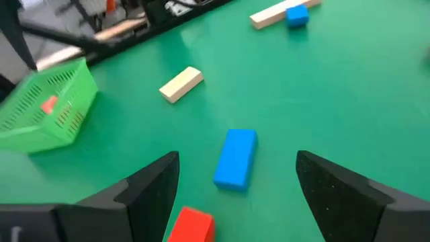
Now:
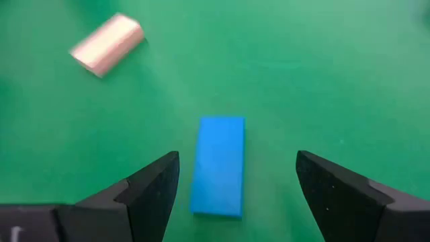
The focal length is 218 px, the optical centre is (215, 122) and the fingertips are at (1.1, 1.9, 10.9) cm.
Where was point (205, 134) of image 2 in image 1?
[228, 140]
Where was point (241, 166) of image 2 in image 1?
[247, 159]
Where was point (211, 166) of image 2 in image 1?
[229, 159]
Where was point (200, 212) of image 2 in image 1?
[218, 181]
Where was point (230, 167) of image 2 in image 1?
[240, 160]
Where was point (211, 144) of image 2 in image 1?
[230, 146]
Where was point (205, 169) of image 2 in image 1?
[224, 160]
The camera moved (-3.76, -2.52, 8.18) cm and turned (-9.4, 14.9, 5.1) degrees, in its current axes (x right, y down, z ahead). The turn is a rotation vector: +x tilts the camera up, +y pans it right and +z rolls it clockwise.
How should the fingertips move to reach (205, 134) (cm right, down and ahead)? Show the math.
In image 1: (228, 140)
Lens distortion: small
With the camera's turn undone = (228, 140) rotated by (9.4, -14.9, -5.1) degrees = (171, 105)
Disparity in x = 171 - 205 = -34 px
Pixels from centre = 171 - 215 = -44 px
Depth = (focal length * move right - pixels from centre * move ahead) / disparity = (218 * (-3.76) - (-44) * 8.18) / (-34) = (-819.68 - (-359.92)) / (-34) = -459.76 / (-34) = 13.5 cm
Right of the camera = (x - centre x) * depth / focal length = (205 - 215) * 13.5 / 218 = -0.6 cm
Down from the camera = (y - centre y) * depth / focal length = (134 - 122) * 13.5 / 218 = 0.7 cm
From the fingertips = (right, down, depth) - fingertips = (-0.6, 0.7, 13.5) - (1.1, 1.9, 10.9) = (-1.7, -1.2, 2.6) cm
If I closed now, would that point be between the fingertips? no
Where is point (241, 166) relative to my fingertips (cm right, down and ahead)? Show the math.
In image 1: (247, 159)
Lens distortion: small
With the camera's turn undone = (247, 159) rotated by (9.4, -14.9, -5.1) degrees = (191, 122)
Disparity in x = 191 - 241 = -50 px
Pixels from centre = 191 - 215 = -24 px
Depth = (focal length * move right - pixels from centre * move ahead) / disparity = (218 * (-3.76) - (-24) * 8.18) / (-50) = (-819.68 - (-196.32)) / (-50) = -623.36 / (-50) = 12.5 cm
Right of the camera = (x - centre x) * depth / focal length = (241 - 215) * 12.5 / 218 = 1.5 cm
Down from the camera = (y - centre y) * depth / focal length = (166 - 122) * 12.5 / 218 = 2.5 cm
From the fingertips = (right, down, depth) - fingertips = (1.5, 2.5, 12.5) - (1.1, 1.9, 10.9) = (0.4, 0.6, 1.6) cm
If I closed now, would that point be between the fingertips? maybe
